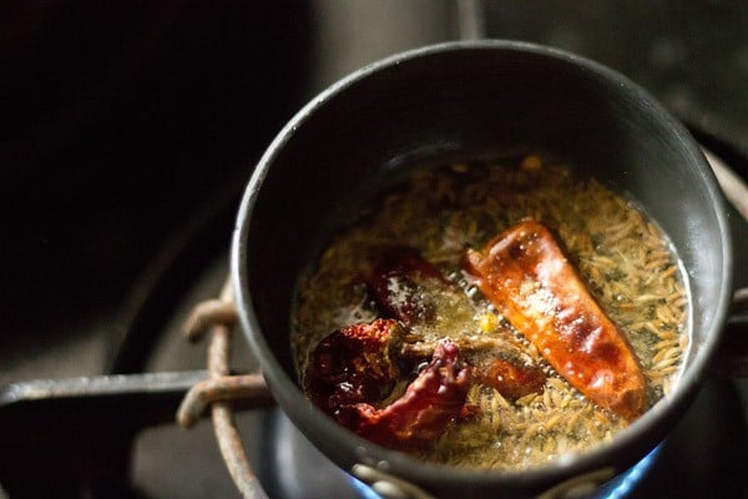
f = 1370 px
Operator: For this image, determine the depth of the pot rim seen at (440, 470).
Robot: Roughly 26 centimetres
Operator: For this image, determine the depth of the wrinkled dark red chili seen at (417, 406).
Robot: Roughly 29 centimetres
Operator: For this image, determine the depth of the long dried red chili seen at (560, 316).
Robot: Roughly 30 centimetres
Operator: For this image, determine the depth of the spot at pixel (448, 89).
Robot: Roughly 33 centimetres
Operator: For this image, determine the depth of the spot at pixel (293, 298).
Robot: Roughly 33 centimetres
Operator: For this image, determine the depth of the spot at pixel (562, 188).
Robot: Roughly 34 centimetres
